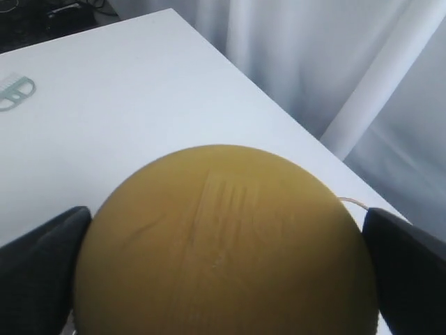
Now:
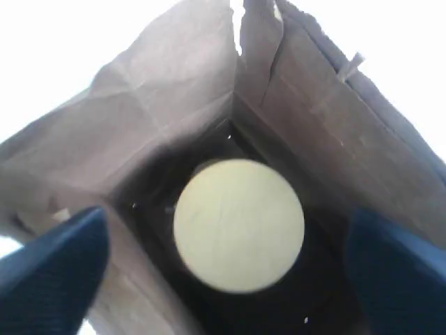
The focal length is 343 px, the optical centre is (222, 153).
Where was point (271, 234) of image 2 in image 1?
out of view
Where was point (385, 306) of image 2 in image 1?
on the gripper
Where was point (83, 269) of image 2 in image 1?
on the gripper
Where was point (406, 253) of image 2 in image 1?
on the gripper
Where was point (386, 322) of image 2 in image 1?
on the gripper
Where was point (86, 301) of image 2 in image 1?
on the gripper
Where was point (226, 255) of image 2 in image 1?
out of view
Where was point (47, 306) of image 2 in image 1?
on the gripper
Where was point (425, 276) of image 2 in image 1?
on the gripper
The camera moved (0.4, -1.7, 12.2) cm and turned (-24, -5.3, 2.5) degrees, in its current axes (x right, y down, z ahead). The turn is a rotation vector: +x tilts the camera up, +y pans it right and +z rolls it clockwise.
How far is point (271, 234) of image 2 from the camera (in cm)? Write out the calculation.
Same point in image 1: out of view, so can't triangulate
Depth by eye ~ 24.2 cm
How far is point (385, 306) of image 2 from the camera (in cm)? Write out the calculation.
Same point in image 1: it moves with the camera, so can't triangulate
Depth by eye ~ 7.0 cm
